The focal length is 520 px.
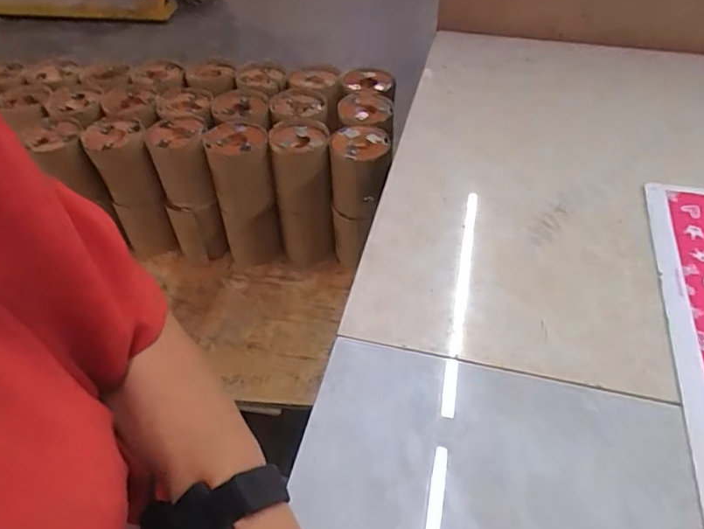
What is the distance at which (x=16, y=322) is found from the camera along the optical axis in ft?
0.735

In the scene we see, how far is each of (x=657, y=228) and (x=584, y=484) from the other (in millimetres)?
293

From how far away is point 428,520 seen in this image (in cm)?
33.6

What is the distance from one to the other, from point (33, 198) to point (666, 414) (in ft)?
1.411

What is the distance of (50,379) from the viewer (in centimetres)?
23.1

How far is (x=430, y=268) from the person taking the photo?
1.593 feet

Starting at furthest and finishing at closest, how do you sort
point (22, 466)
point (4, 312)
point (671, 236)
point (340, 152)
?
point (340, 152)
point (671, 236)
point (4, 312)
point (22, 466)

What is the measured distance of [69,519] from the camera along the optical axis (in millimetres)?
207

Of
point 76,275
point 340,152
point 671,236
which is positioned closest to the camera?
point 76,275

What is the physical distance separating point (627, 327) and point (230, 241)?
1.923ft

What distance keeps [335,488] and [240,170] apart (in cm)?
47.0

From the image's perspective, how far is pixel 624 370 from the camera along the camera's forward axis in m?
0.415

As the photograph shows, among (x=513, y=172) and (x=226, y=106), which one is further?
(x=226, y=106)

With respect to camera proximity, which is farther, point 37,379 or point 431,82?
point 431,82

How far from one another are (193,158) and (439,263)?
1.355 feet

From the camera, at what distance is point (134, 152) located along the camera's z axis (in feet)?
2.477

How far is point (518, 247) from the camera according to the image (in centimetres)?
51.2

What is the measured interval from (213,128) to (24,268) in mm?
562

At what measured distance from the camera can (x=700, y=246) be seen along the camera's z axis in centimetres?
50.0

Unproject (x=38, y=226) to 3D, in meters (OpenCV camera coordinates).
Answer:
(-0.133, -0.016, 0.223)

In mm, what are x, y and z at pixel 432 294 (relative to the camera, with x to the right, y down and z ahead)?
(72, 26, 464)

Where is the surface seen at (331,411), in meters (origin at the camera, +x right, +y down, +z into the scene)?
(-0.015, 0.110, 0.392)

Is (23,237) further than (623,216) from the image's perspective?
No
